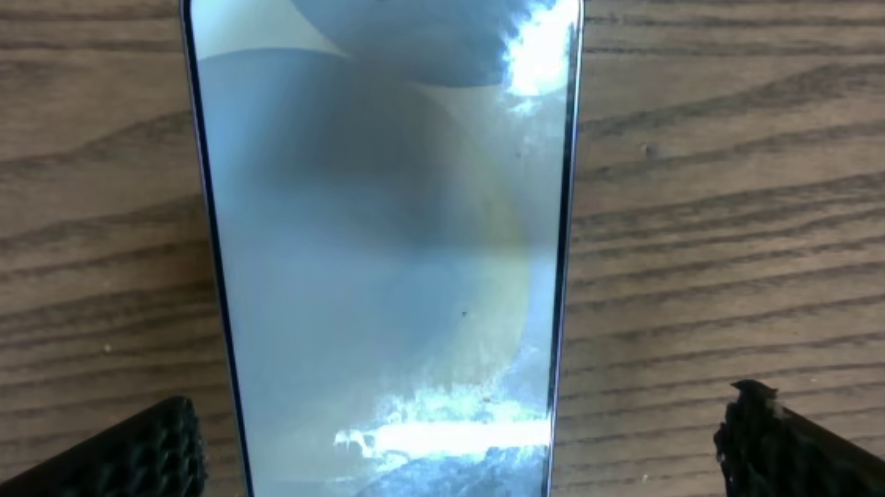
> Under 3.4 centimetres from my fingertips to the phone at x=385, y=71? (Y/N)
N
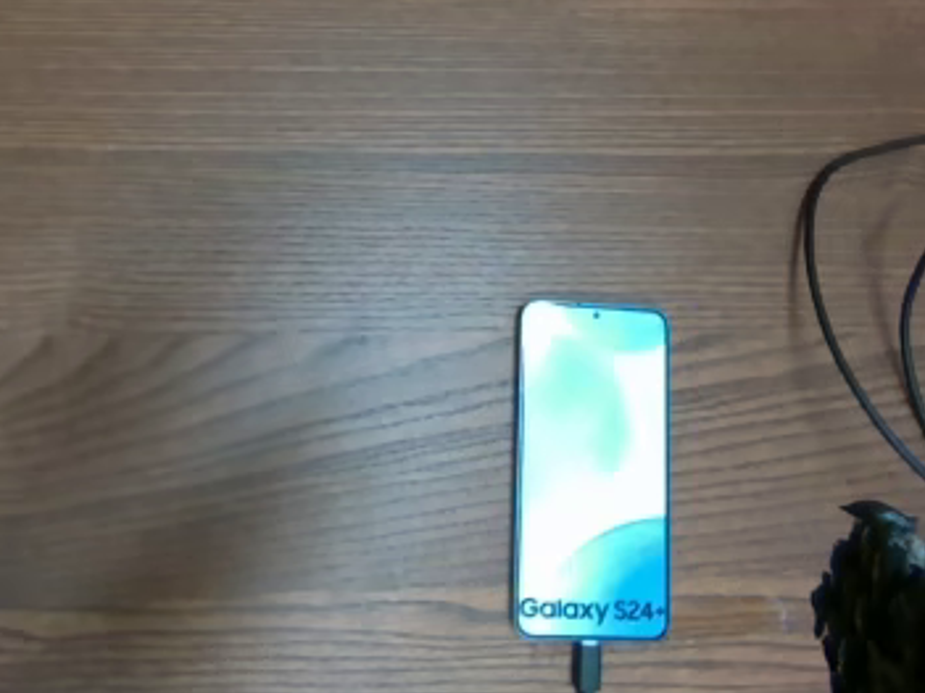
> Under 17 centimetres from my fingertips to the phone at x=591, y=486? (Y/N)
N
